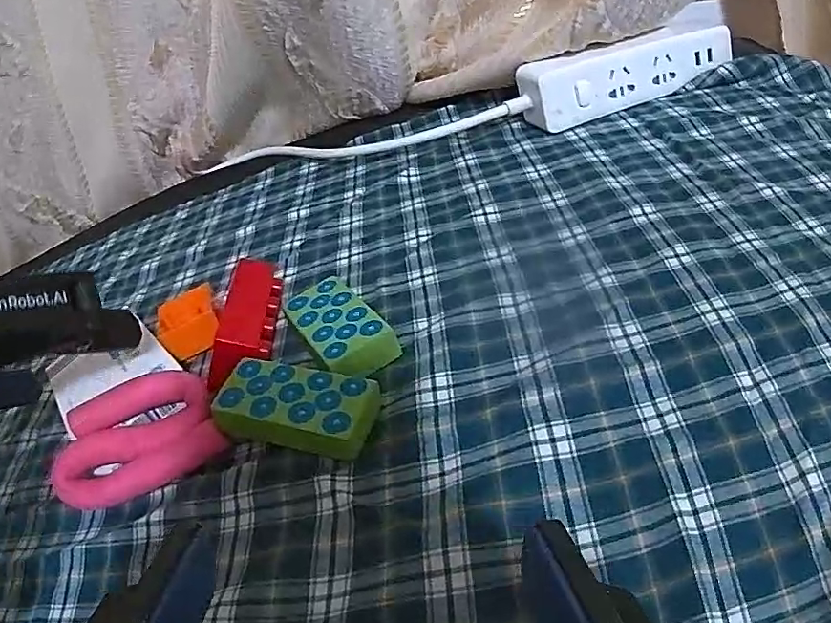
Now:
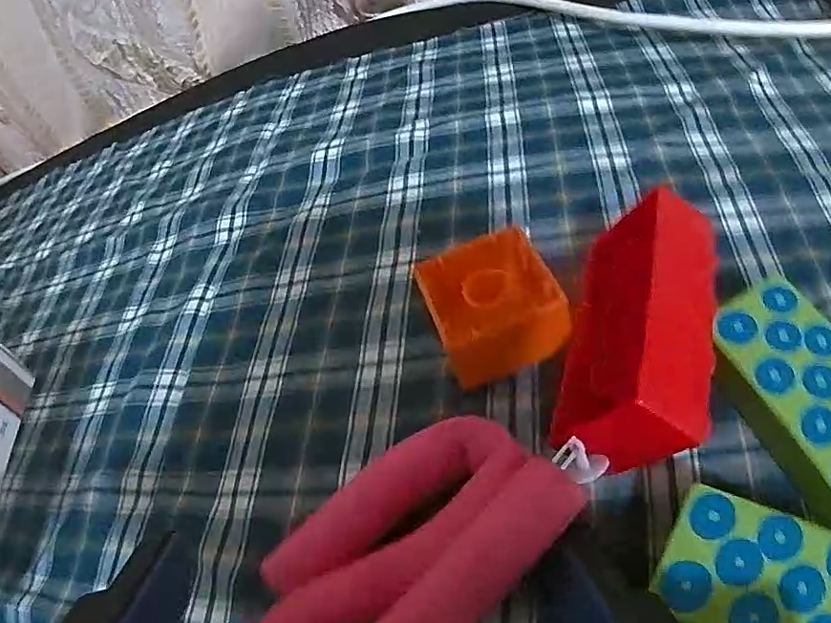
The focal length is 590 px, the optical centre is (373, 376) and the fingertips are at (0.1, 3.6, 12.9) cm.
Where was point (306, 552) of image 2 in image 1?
[88, 422]
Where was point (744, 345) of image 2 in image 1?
[297, 310]
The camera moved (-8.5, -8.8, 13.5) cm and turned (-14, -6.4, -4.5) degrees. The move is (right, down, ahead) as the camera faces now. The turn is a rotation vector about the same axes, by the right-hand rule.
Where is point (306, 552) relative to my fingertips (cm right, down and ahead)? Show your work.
Same point in image 1: (88, 422)
Lens distortion: large, but it mostly cancels out here
With the camera's turn undone = (88, 422) rotated by (14, 6.4, 4.5) degrees = (165, 259)
Shift in y = 259 - 552 = -293 px
Pixels from centre = 259 - 376 = -117 px
Depth = (focal length * move down - pixels from centre * move ahead) / shift = (590 * (-8.8) - (-117) * 13.5) / (-293) = (-5192 - (-1579.5)) / (-293) = -3612.5 / (-293) = 12.3 cm
Right of the camera = (x - centre x) * depth / focal length = (306 - 373) * 12.3 / 590 = -1.4 cm
Down from the camera = (y - centre y) * depth / focal length = (552 - 376) * 12.3 / 590 = 3.7 cm
From the fingertips = (right, down, depth) - fingertips = (-1.4, 3.7, 12.3) - (0.1, 3.6, 12.9) = (-1.5, 0.1, -0.6) cm
Between the fingers? yes
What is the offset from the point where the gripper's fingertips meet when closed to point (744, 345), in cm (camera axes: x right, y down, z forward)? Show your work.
Same point in image 1: (297, 310)
Lens distortion: too large to triangulate
Estimated depth ~ 11.6 cm
Right of the camera ~ 8.5 cm
Down from the camera ~ -0.7 cm
From the fingertips = (right, down, depth) - fingertips = (8.5, -0.7, 11.6) - (0.1, 3.6, 12.9) = (8.4, -4.3, -1.3) cm
Between the fingers? no
